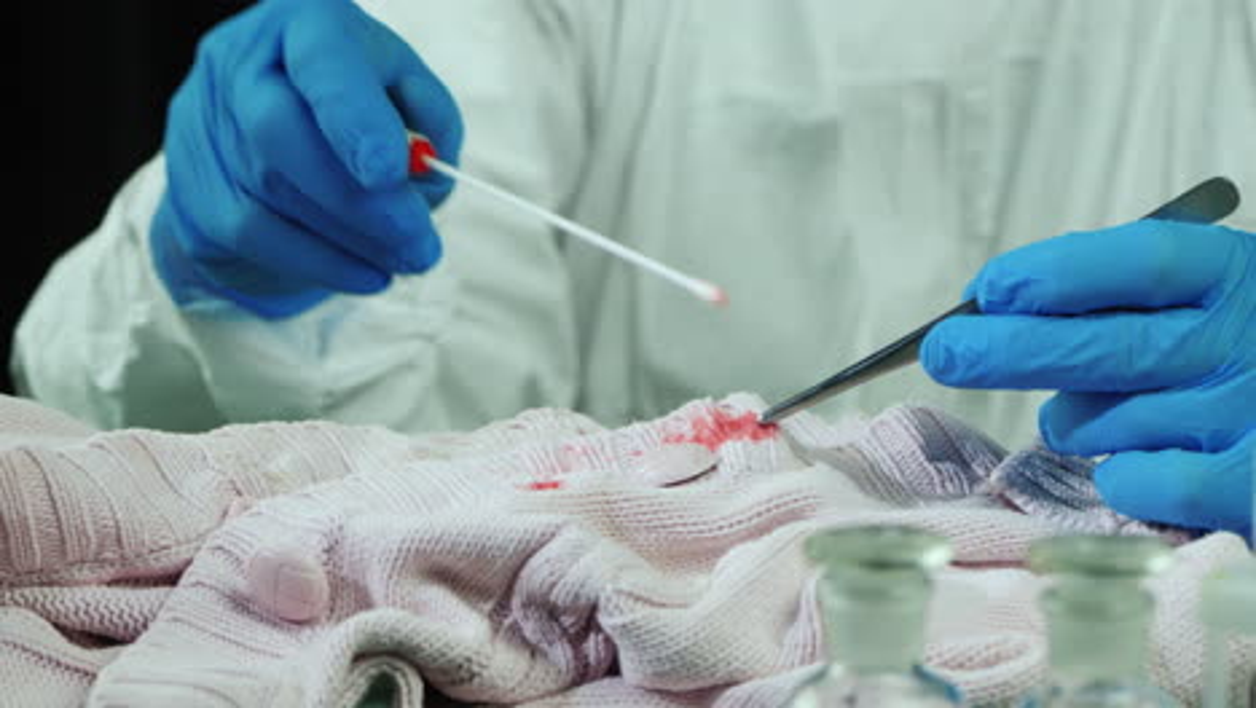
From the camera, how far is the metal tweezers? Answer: 60.0 cm.
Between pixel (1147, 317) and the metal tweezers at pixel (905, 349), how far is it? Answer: 6.3 cm.
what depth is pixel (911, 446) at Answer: 60.9 cm.
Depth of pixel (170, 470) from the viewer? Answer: 56.9 cm.
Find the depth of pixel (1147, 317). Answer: 61.5 cm.
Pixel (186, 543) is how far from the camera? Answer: 54.9 cm.
